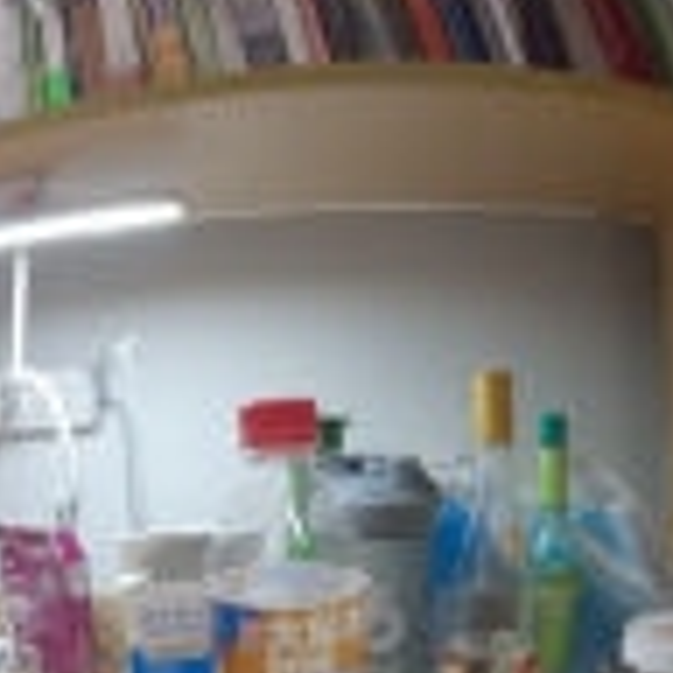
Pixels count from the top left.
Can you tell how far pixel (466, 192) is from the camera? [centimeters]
around 59.3 centimeters
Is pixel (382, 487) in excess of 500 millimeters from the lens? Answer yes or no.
no
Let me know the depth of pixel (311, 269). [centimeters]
around 70.9 centimeters
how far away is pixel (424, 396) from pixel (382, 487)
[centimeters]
around 28.7 centimeters
